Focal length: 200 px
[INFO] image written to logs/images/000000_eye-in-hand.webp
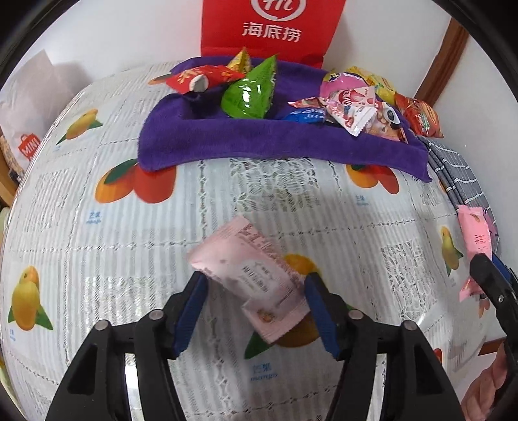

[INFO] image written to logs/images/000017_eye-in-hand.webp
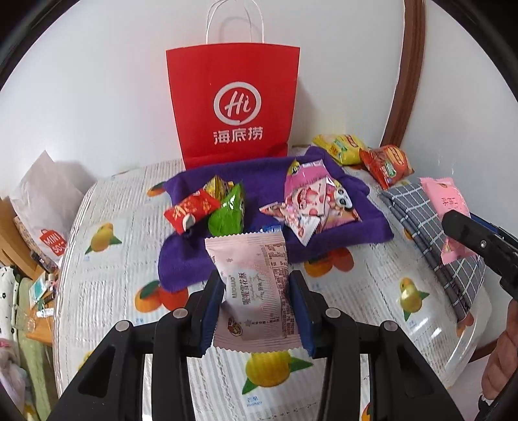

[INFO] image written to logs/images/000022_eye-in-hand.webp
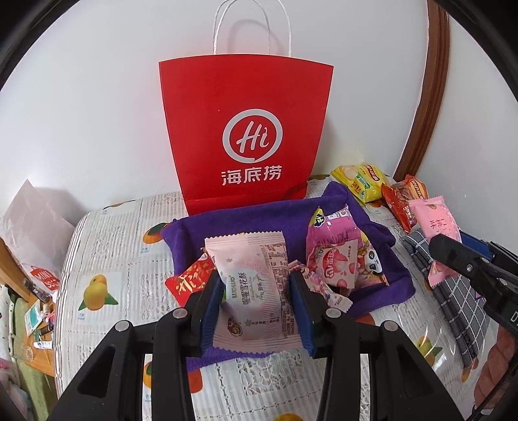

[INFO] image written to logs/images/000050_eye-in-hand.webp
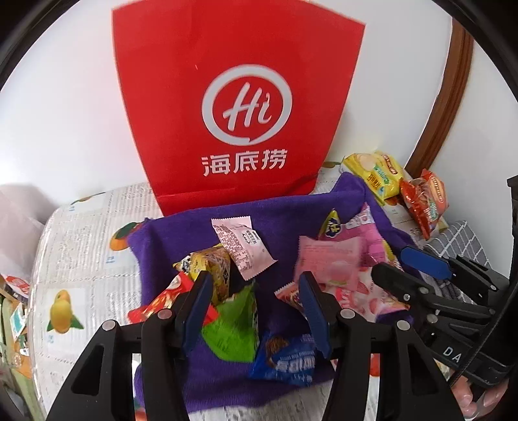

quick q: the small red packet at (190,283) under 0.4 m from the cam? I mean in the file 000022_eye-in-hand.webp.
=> yes
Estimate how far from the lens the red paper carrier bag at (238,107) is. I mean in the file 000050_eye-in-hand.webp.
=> Depth: 0.156 m.
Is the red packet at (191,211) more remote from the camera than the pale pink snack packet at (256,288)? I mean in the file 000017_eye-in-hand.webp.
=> yes
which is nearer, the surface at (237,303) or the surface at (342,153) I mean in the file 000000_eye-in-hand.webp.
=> That's the surface at (237,303).
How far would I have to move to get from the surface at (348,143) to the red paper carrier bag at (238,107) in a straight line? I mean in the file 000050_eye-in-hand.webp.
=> 0.321 m
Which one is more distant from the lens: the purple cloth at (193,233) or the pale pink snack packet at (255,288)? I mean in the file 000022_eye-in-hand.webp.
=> the purple cloth
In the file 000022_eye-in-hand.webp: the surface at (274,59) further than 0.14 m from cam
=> yes
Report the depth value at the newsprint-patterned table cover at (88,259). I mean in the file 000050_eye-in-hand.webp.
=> 0.208 m from the camera.
